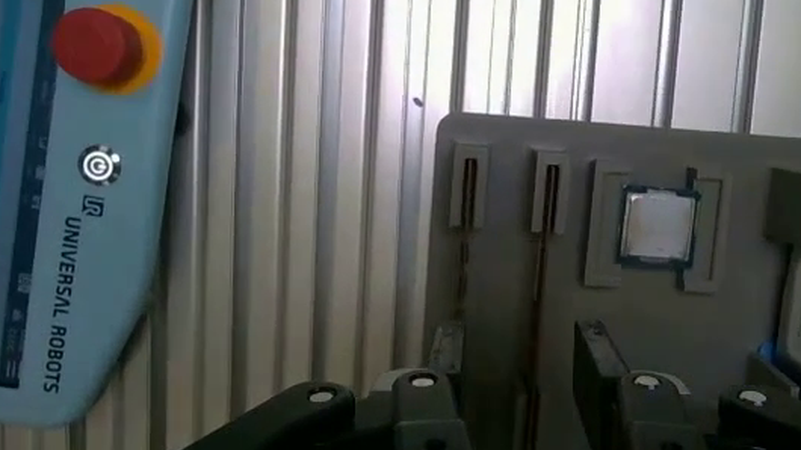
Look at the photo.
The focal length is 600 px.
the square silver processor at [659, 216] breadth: 3.2 cm
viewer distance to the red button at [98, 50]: 22.8 cm
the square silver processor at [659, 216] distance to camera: 27.3 cm
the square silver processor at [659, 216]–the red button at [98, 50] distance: 24.3 cm
